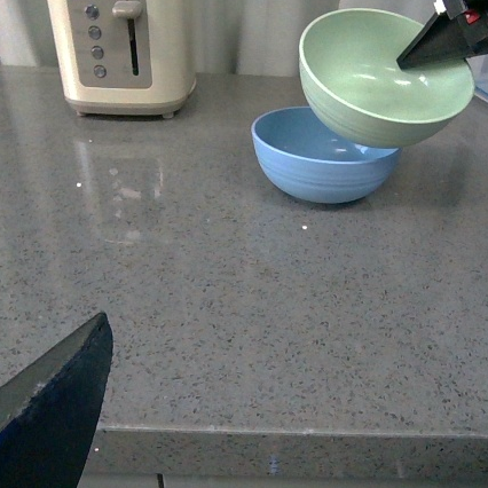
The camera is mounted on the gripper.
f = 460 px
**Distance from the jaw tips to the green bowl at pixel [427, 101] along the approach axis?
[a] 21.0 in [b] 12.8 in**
b

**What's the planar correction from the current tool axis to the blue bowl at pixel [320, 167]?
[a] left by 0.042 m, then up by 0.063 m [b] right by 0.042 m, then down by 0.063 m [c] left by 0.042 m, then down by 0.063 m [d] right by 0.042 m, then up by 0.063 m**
b

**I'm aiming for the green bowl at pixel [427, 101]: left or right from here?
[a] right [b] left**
a

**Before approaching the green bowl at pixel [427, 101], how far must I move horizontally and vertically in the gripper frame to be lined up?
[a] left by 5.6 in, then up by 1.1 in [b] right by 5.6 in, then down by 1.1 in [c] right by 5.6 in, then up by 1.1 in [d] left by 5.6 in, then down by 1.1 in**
b

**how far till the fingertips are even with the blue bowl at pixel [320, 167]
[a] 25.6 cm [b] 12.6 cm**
a

